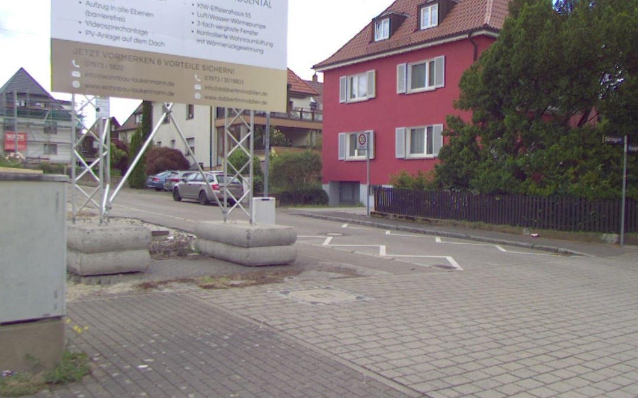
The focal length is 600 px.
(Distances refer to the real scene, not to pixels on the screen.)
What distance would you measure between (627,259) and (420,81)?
15.8 metres

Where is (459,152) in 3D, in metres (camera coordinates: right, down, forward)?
(4.39, -1.42, 18.77)

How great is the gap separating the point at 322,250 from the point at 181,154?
113 feet

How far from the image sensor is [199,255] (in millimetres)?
10362

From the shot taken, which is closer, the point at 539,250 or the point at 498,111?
the point at 539,250

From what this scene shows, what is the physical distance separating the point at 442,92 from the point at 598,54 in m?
10.9

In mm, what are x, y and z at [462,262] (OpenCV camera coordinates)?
(2783, 1182, 11703)

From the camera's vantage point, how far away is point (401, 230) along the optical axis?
17.6 m

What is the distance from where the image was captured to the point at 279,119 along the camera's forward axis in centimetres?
4111

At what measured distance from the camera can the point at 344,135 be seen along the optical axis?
3086 centimetres

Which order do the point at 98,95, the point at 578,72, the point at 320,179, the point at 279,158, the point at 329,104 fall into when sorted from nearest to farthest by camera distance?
1. the point at 98,95
2. the point at 578,72
3. the point at 279,158
4. the point at 329,104
5. the point at 320,179

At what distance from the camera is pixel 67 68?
8405 mm

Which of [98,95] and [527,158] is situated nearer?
[98,95]

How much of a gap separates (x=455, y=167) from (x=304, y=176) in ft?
42.1

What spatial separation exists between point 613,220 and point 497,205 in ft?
10.4

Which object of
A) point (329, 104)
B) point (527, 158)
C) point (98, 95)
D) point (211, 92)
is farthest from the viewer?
point (329, 104)

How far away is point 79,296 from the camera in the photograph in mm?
6680

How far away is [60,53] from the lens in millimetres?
8318

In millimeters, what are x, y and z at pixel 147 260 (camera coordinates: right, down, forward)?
(-2466, 847, 8534)

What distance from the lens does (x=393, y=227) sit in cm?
1877

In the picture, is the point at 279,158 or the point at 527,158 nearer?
the point at 527,158

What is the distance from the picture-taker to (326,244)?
13.5m

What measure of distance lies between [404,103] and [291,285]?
20773mm
